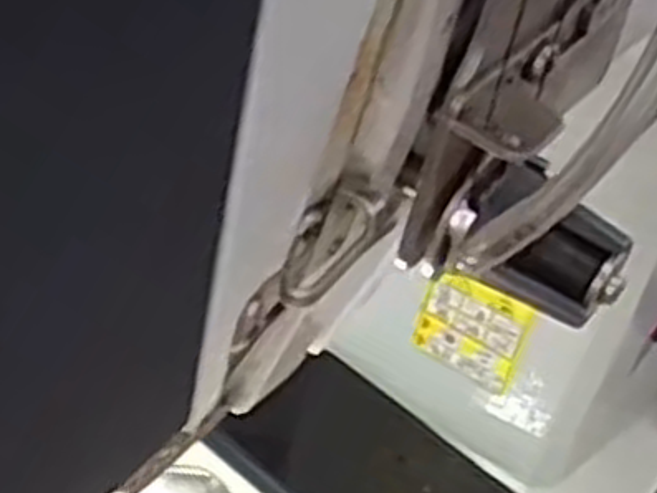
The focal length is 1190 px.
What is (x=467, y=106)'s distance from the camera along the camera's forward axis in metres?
0.181

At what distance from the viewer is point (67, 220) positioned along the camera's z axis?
0.425ft

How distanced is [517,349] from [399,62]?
0.362 meters

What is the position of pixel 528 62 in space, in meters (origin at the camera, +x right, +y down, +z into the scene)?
(0.033, -0.030, 0.196)

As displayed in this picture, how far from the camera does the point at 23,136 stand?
125mm

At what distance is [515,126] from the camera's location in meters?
0.181

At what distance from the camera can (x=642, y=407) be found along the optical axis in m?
0.618

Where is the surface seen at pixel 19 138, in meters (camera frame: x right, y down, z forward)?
(-0.033, -0.012, 0.125)

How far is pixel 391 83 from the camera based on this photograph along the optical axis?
182 millimetres

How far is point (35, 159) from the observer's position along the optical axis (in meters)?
0.126

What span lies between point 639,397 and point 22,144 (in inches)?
21.24

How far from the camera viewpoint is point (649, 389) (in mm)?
625

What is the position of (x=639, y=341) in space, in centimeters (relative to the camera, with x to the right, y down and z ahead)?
(16.4, 5.0, 63.9)

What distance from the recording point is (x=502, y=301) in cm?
52.2

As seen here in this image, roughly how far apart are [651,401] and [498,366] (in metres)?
0.131
